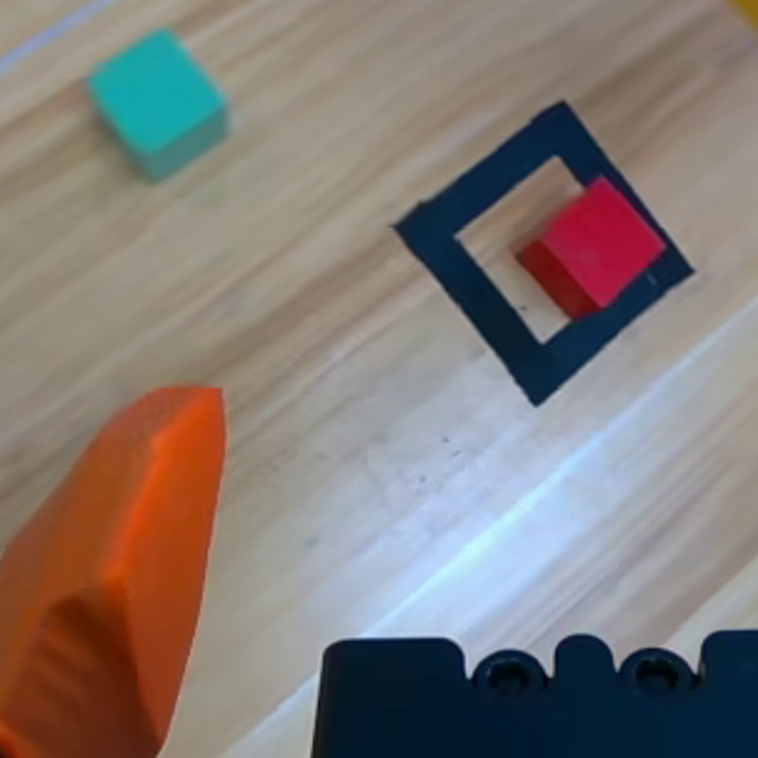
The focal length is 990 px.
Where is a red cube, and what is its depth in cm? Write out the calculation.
Location: (599, 246)
Opposite edges: (550, 294), (635, 209)
Size in the image = sqrt((635 - 550)**2 + (294 - 209)**2) = 120 px
Physical size ~ 5.1 cm
Depth = focal length * physical size / size in the image = 990 * 5.1 / 120 = 42.1 cm
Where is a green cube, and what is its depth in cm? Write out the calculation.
Location: (161, 103)
Opposite edges: (117, 134), (205, 75)
Size in the image = sqrt((205 - 117)**2 + (134 - 75)**2) = 106 px
Physical size ~ 4.1 cm
Depth = focal length * physical size / size in the image = 990 * 4.1 / 106 = 38.3 cm
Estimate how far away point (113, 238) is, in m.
0.41
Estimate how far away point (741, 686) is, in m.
0.08
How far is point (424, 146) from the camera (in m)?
0.45
